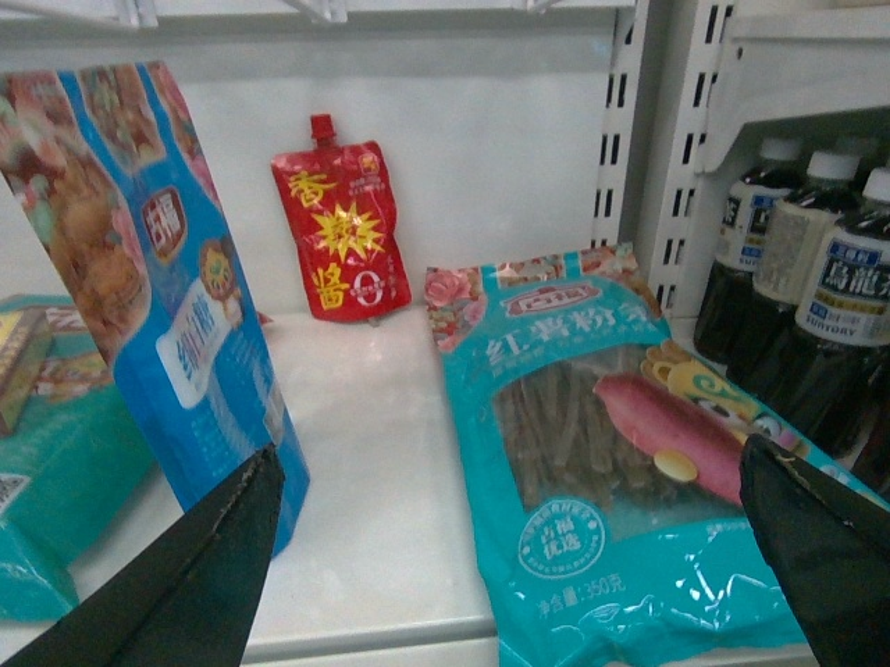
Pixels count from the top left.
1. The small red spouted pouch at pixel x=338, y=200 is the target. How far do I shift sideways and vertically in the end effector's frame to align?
10.8 centimeters to the left, 6.5 centimeters down
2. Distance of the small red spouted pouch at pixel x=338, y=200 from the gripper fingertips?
42.3 centimeters
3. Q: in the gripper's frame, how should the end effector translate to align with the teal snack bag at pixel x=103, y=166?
13.1 centimeters to the left, 2.7 centimeters up
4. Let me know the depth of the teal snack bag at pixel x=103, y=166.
19.3 centimeters
